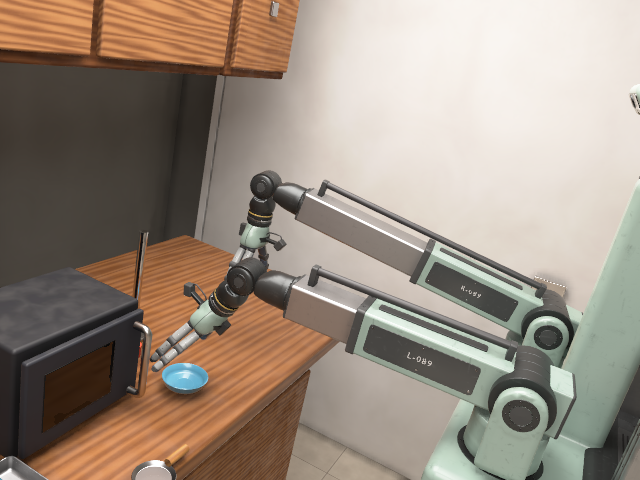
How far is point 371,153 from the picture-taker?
2.23 m

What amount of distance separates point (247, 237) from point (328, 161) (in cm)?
102.6

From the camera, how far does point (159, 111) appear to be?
255.9cm

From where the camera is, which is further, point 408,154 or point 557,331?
point 408,154

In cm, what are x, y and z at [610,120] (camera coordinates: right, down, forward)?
(92.8, -38.2, 184.2)

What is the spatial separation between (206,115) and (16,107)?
846mm

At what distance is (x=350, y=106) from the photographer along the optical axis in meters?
2.23

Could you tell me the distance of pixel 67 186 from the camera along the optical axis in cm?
224.1

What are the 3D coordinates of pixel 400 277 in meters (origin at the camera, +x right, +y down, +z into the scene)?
(0.319, 0.148, 2.284)

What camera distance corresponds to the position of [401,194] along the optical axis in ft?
7.25

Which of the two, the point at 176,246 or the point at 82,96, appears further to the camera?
the point at 82,96

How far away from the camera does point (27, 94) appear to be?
1.96 m

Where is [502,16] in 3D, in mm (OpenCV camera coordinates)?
(607, -744, 1919)

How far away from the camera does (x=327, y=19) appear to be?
7.195ft

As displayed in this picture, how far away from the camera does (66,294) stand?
1.11 m

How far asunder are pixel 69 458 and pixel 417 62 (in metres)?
1.67

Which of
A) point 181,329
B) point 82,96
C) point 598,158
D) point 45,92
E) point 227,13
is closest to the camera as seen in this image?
point 181,329

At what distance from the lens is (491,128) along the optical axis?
79.14 inches

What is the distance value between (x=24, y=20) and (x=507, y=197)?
1.58 meters

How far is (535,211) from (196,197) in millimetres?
1522

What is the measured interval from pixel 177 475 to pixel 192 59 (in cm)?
95.0

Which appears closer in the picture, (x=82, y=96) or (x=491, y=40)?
(x=491, y=40)

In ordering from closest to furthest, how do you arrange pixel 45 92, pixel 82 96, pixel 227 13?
pixel 227 13
pixel 45 92
pixel 82 96
